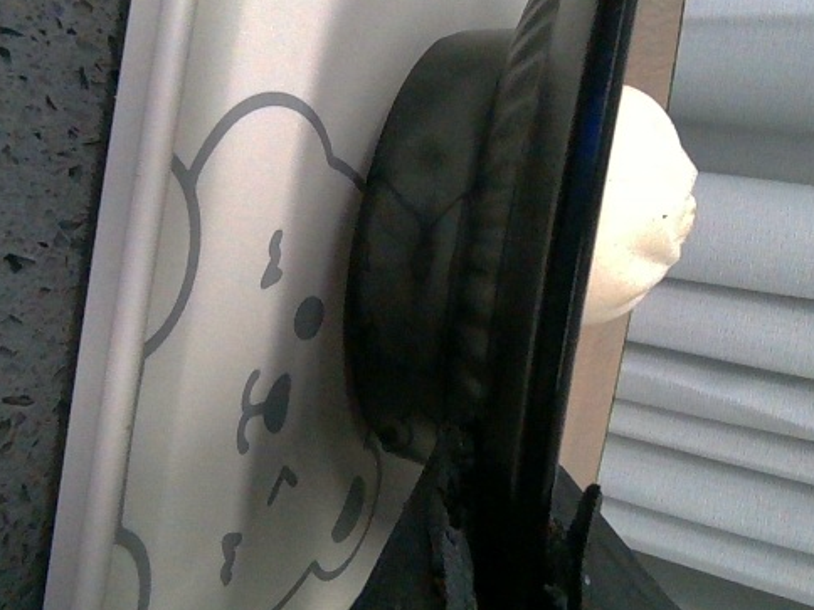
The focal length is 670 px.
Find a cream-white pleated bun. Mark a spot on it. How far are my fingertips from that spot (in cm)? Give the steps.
Where the fingertips would meet: pixel (467, 442), depth ≈ 10.0 cm
Cream-white pleated bun: pixel (646, 249), depth ≈ 13.3 cm
Forward = object depth − fingertip depth = 13.3 − 10.0 = 3.3 cm
Right of the fingertips ≈ 3.8 cm
Down from the fingertips ≈ -3.1 cm
Distance = √(forward² + right² + down²) = √(3.3² + 3.8² + (-3.1)²) = 5.9 cm
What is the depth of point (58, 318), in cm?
8.3
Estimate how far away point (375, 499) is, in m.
0.186
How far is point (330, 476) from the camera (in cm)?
15.7
